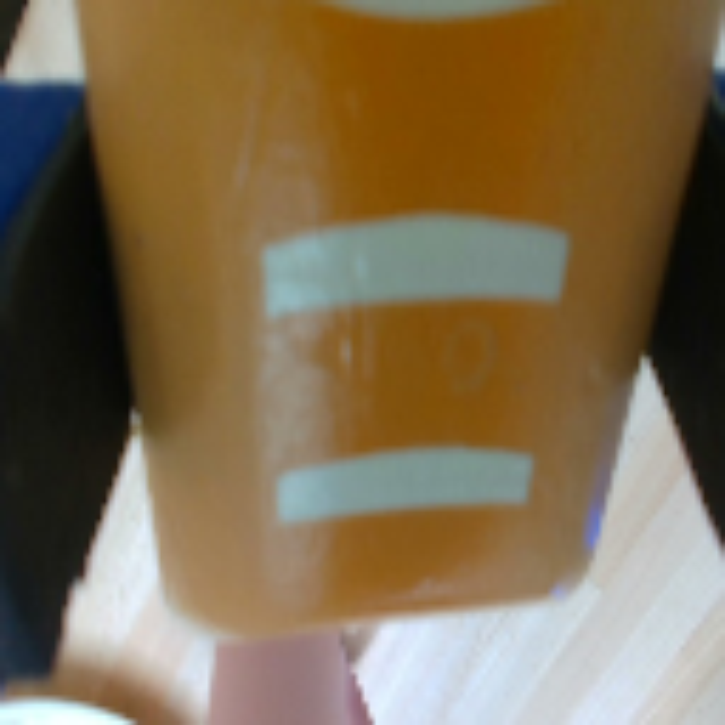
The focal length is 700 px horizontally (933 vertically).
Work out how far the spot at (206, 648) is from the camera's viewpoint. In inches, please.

I'd estimate 17.2 inches.

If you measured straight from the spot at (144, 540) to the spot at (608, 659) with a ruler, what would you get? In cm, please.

The distance is about 29.9 centimetres.

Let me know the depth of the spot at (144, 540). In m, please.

0.409 metres from the camera.

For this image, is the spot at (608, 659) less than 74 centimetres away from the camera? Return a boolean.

True

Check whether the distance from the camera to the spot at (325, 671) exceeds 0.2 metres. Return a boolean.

True

